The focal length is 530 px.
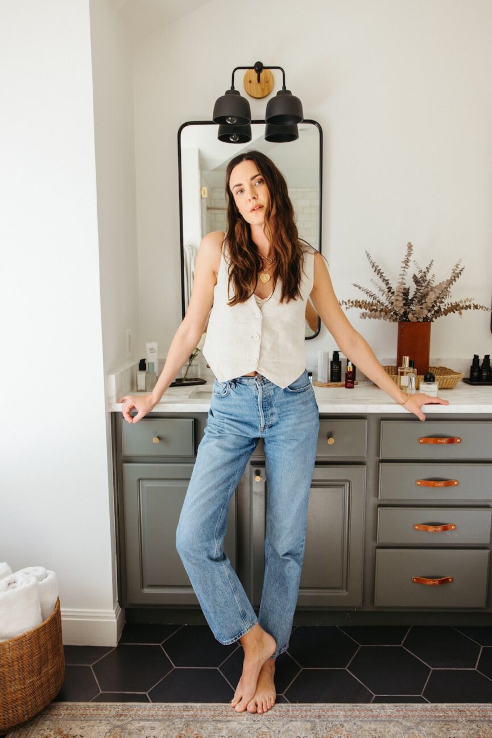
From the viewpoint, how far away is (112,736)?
1658mm

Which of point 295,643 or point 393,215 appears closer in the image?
point 295,643

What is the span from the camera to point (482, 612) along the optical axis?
2221 millimetres

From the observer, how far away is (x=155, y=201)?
2619mm

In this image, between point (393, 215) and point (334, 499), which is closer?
point (334, 499)

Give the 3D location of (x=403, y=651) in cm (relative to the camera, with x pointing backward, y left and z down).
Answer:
(-208, -61, 110)

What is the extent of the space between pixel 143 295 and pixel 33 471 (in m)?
1.02

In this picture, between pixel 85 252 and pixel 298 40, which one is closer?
pixel 85 252

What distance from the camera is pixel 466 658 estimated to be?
6.70ft

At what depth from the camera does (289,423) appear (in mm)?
1787

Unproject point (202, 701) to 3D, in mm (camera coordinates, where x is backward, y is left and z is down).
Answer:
(-1799, 145, 1117)

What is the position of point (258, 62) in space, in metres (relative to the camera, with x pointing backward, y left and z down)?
(-2.42, -0.06, -1.38)

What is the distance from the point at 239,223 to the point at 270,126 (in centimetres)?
88

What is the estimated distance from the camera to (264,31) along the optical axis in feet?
8.14

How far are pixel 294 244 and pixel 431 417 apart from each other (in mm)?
888

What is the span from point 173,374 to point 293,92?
1530mm

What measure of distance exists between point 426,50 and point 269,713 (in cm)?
280

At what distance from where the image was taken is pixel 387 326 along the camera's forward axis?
2662 mm

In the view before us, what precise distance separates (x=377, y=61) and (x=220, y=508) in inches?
84.3

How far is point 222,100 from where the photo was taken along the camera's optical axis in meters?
2.19

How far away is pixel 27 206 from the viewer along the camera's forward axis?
1.95 meters
